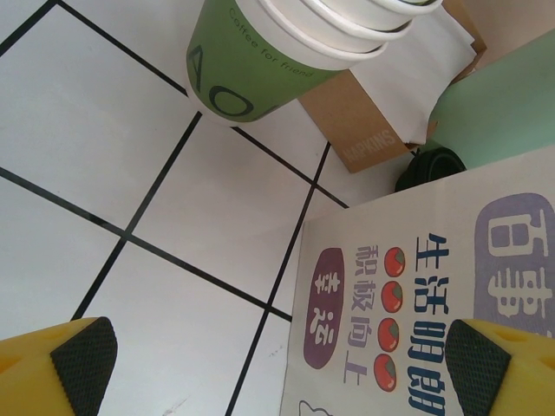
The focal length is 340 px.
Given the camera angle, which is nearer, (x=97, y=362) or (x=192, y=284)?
(x=97, y=362)

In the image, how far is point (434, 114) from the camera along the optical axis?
1.092 feet

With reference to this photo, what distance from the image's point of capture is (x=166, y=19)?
0.746 feet

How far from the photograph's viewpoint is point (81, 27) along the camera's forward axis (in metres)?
0.198

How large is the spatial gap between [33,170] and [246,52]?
0.122 metres

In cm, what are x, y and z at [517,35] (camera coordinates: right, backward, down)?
(30.9, -43.5, -22.3)

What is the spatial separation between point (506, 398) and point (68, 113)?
219 mm

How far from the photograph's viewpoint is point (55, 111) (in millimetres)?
183

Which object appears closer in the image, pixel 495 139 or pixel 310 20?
pixel 310 20

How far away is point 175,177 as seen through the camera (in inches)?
8.28

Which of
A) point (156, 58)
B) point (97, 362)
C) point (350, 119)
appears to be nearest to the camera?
point (97, 362)

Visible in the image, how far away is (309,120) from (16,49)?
19.1 centimetres

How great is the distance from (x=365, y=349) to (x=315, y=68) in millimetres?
137

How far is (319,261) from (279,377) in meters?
0.079

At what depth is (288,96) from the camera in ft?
0.623

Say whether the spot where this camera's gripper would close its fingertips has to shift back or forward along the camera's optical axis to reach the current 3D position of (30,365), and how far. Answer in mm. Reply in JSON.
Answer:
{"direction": "back", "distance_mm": 27}

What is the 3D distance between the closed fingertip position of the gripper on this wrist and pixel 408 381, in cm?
8.2

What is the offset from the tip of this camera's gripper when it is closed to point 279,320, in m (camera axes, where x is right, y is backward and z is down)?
(0.001, -0.135, 0.039)

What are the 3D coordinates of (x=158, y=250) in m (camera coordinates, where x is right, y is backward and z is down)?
(-0.067, -0.196, 0.024)

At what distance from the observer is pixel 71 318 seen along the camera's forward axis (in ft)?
0.552

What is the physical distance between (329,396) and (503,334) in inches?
4.92

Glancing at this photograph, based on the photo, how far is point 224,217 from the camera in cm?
22.2

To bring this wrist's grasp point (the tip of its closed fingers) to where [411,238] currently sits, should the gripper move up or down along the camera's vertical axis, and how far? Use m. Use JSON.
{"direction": "up", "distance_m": 0.020}

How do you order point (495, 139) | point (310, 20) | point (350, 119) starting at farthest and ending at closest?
point (495, 139) → point (350, 119) → point (310, 20)

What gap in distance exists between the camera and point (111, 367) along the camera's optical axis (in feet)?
0.309

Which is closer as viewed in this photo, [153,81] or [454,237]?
[454,237]

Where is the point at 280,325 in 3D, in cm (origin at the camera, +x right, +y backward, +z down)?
(0.3, -22.8, 7.7)
